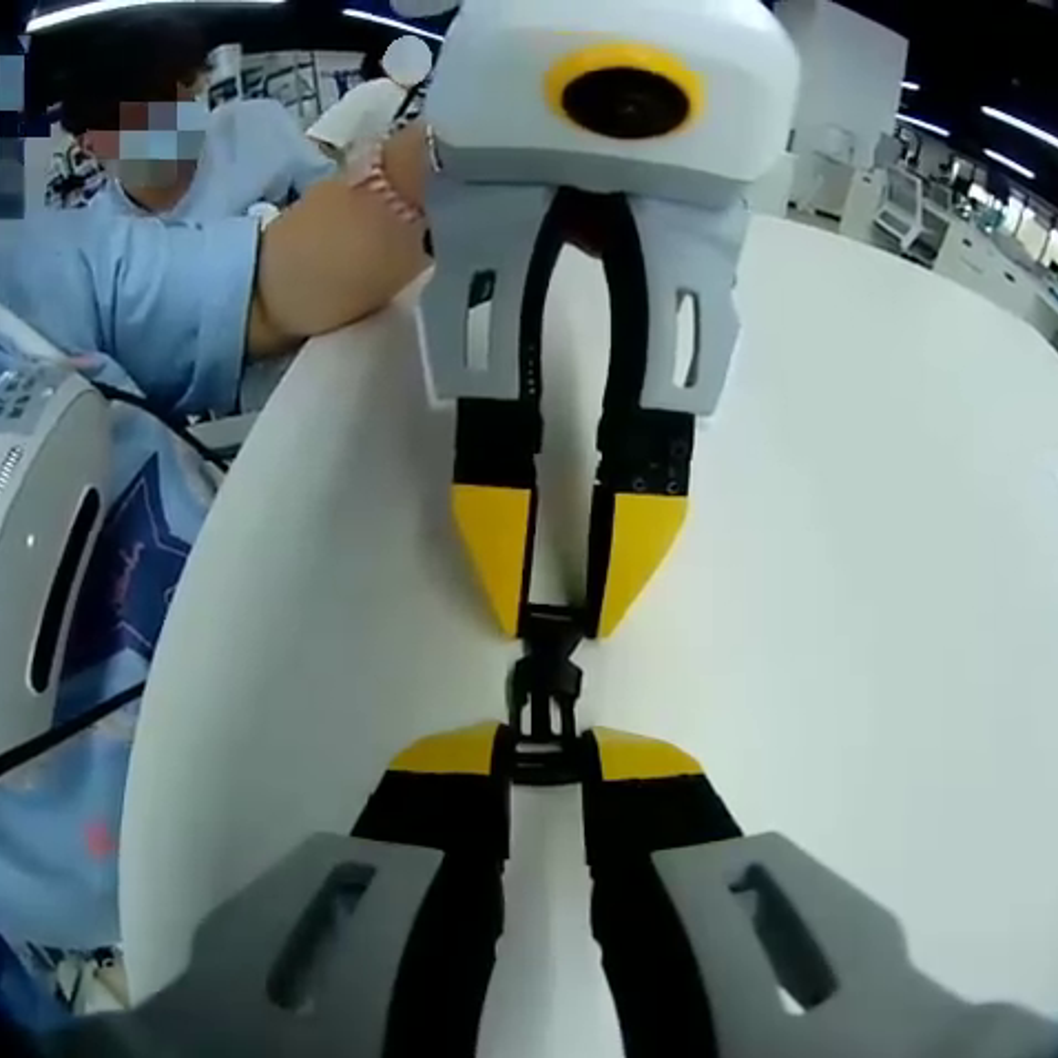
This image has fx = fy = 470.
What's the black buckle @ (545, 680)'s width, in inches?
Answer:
About 0.8 in
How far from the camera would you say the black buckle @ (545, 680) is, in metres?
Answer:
About 0.131 m
